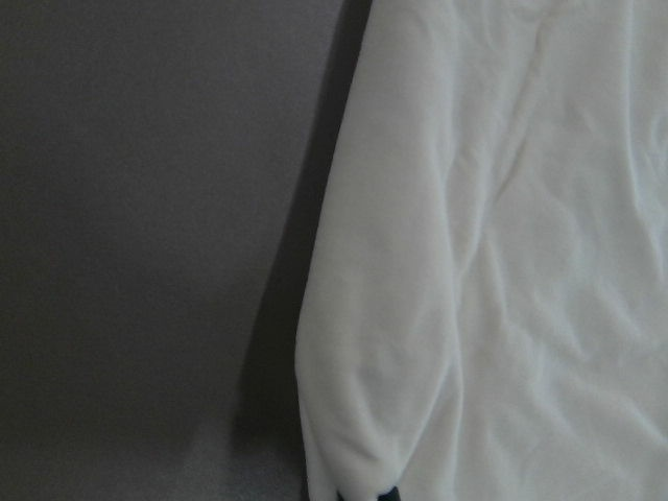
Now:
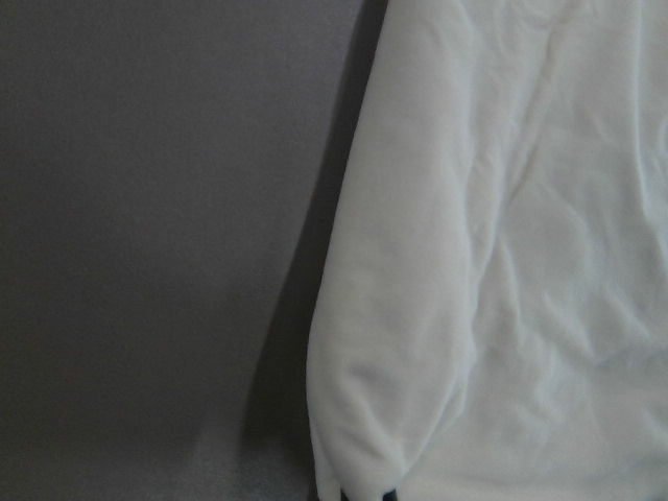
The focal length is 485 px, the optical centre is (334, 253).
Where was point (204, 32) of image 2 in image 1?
[184, 22]
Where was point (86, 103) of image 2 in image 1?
[61, 93]
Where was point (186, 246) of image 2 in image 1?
[165, 240]
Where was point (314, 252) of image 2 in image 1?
[298, 247]
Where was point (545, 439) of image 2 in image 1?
[534, 438]
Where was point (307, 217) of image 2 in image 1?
[290, 212]
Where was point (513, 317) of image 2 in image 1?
[501, 315]
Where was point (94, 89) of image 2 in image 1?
[70, 79]
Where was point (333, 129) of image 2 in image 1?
[318, 122]
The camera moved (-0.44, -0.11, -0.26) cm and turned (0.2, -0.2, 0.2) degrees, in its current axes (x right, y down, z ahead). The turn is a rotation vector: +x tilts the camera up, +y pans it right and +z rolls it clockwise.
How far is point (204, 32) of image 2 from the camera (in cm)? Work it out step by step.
In image 1: (184, 22)
Lens distortion: small
Corrected for the turn = (184, 22) rotated by (-0.2, 0.2, -0.2) degrees = (185, 25)
Shift in x = 185 − 204 = -19 px
Pixels from centre = 185 − 334 = -149 px
Depth = (focal length × move right − pixels from centre × move ahead) / shift = (485 × (-0.44) − (-149) × (-0.26)) / (-19) = (-213.4 − 38.74) / (-19) = -252.14 / (-19) = 13.3 cm
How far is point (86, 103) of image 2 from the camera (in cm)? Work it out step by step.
In image 1: (61, 93)
Lens distortion: small
Corrected for the turn = (61, 93) rotated by (-0.2, 0.2, -0.2) degrees = (63, 96)
Shift in x = 63 − 86 = -23 px
Pixels from centre = 63 − 334 = -271 px
Depth = (focal length × move right − pixels from centre × move ahead) / shift = (485 × (-0.44) − (-271) × (-0.26)) / (-23) = (-213.4 − 70.46) / (-23) = -283.86 / (-23) = 12.3 cm
